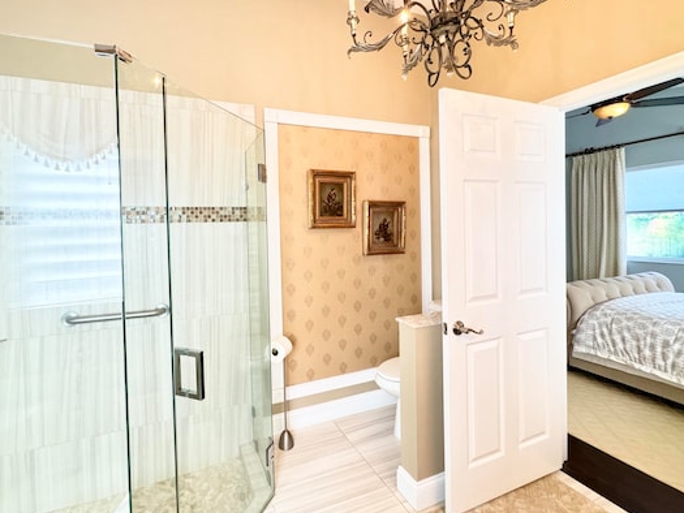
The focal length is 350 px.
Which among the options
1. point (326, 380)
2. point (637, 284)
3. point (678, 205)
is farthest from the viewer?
point (678, 205)

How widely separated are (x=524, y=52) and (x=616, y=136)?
376cm

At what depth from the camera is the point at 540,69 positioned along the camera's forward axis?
210 cm

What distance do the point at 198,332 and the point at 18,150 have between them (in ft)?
4.08

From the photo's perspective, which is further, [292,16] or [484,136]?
[292,16]

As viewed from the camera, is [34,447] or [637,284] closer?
[34,447]

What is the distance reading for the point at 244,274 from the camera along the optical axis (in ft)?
6.72

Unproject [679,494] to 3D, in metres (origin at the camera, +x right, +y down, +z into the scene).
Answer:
(1.68, 1.18, 1.96)

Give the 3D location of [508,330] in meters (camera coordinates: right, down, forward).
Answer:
(0.85, 0.37, 1.90)

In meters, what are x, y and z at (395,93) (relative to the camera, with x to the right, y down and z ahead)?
(0.41, -1.30, 2.71)

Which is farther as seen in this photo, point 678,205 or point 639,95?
point 678,205

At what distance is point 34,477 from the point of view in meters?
1.63

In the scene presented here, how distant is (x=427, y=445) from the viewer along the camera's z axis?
6.20 ft

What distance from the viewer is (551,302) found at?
2062 mm

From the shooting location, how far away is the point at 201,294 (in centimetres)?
185

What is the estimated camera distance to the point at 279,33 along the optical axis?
225cm

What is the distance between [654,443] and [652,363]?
66 centimetres

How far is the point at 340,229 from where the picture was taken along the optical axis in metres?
2.56

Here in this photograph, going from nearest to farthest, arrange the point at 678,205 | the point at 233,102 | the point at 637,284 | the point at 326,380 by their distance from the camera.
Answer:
the point at 233,102, the point at 326,380, the point at 637,284, the point at 678,205

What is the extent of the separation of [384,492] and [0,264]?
7.34 ft

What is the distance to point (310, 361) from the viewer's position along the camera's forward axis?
8.27ft

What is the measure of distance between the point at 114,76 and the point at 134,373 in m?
1.51

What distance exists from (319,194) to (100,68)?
57.1 inches
